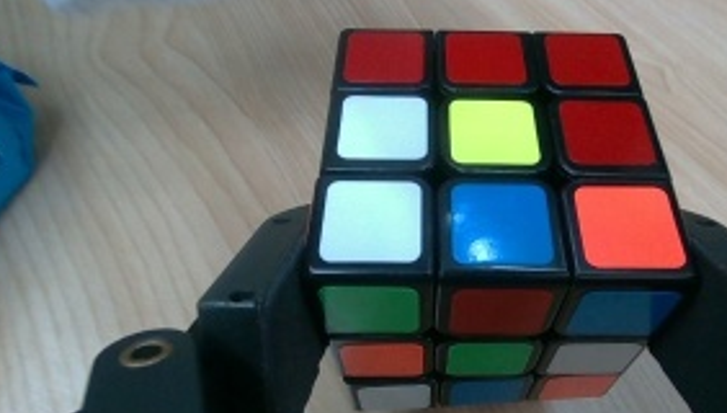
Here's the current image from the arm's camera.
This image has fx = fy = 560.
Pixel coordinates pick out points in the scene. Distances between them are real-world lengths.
Q: distance between the point at (6, 197) and the point at (243, 267)? -> Best guess: 15.1 cm.
Q: distance between the point at (377, 21) and the point at (498, 207)? -> Best guess: 18.8 cm.
Q: distance between the point at (493, 401) and the point at (395, 378)? -> Best guess: 2.2 cm.
what is distance of the point at (395, 378) to the camera -> Somewhere near 9.4 cm.
